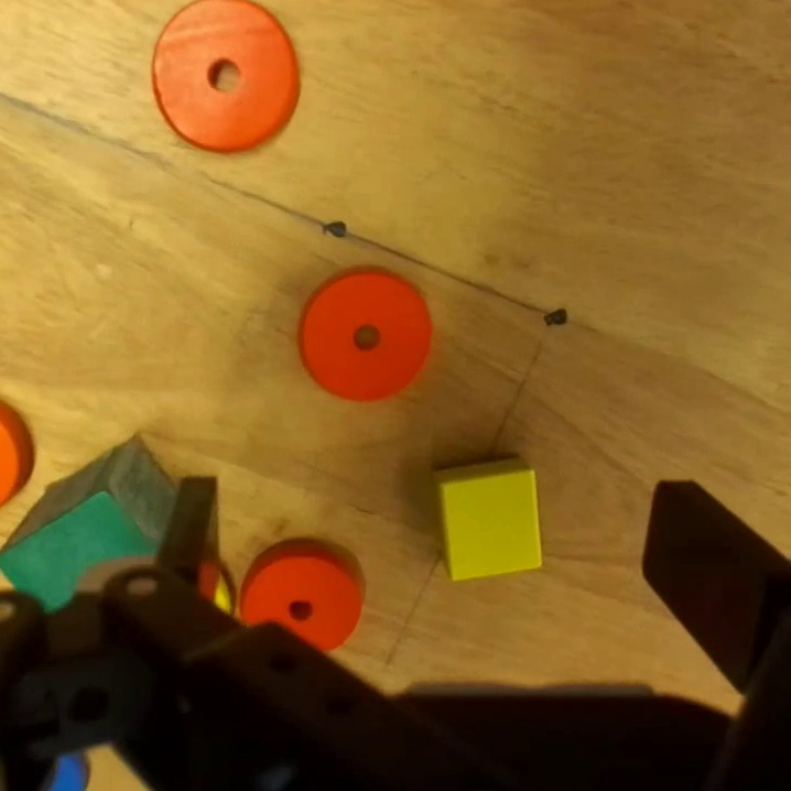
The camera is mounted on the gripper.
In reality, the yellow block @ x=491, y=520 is three centimetres wide.
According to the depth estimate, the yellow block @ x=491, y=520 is twenty-three centimetres from the camera.
